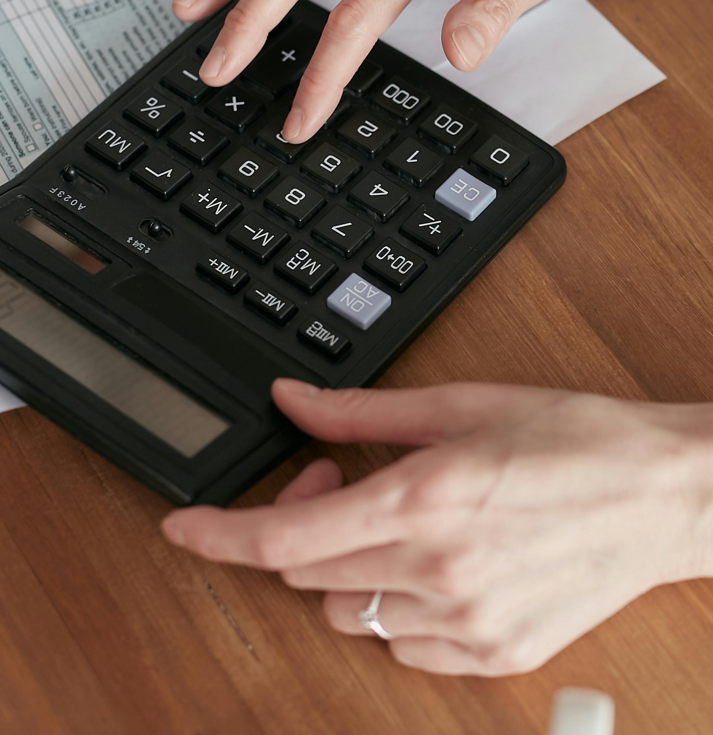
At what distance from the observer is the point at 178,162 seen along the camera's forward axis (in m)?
0.51

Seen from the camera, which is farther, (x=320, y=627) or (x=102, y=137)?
(x=102, y=137)

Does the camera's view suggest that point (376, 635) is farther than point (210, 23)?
No

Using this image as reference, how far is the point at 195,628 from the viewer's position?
1.37ft

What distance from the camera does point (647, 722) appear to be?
0.41 meters

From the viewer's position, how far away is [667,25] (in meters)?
0.63

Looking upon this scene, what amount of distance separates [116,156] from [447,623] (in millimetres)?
309

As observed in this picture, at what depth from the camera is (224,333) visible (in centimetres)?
46

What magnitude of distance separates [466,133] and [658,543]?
0.26 m

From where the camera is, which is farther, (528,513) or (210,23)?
(210,23)

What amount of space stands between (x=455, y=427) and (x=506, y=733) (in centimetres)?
14

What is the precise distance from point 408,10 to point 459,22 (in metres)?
0.11

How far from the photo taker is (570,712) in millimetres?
316

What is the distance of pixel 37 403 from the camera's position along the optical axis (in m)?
0.43

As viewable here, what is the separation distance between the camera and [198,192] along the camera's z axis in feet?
1.64

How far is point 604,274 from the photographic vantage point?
0.53 meters

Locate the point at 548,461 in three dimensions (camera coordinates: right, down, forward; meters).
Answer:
(0.08, 0.04, 0.40)

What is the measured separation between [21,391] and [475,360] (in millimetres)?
239

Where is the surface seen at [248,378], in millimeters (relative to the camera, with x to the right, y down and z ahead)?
(-54, 5, 447)

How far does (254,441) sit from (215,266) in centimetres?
11

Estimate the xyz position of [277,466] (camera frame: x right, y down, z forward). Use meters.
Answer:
(-0.04, 0.05, 0.44)
